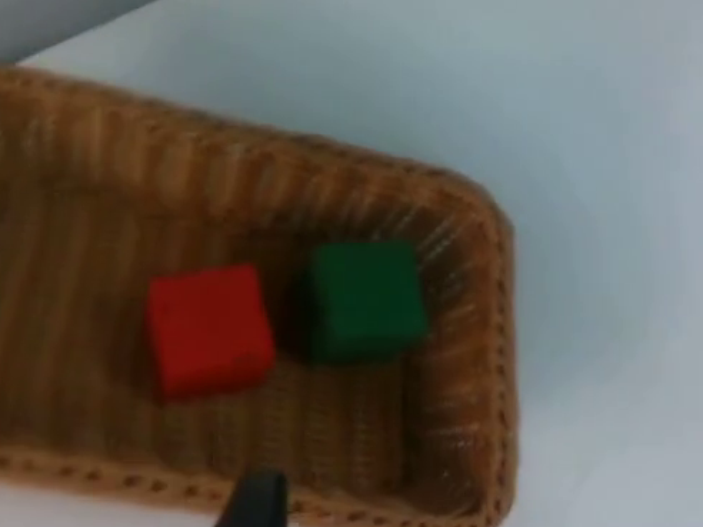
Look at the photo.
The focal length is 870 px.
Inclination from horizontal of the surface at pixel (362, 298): 3°
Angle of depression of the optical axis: 58°
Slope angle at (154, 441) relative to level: 3°
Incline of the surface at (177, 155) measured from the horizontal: 71°
